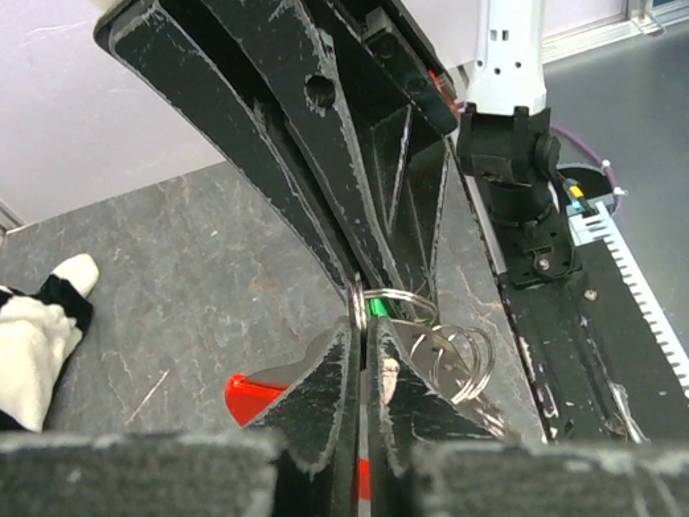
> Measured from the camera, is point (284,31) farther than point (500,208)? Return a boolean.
false
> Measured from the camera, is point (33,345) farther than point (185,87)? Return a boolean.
true
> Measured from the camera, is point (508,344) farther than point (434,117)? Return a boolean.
true
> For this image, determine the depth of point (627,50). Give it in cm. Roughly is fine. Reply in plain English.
Somewhere near 73 centimetres.
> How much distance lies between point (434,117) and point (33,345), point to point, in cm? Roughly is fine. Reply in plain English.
Estimated: 57 centimetres.
